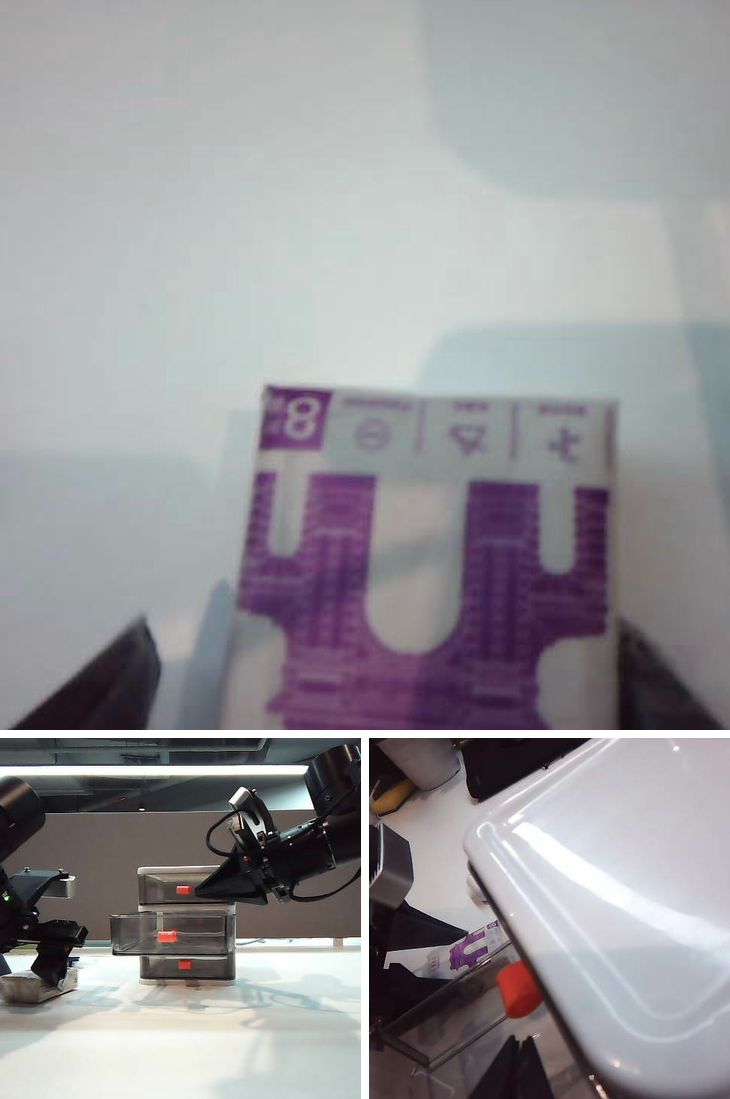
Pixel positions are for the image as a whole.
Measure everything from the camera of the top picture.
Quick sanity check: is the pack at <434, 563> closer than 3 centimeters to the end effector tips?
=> yes
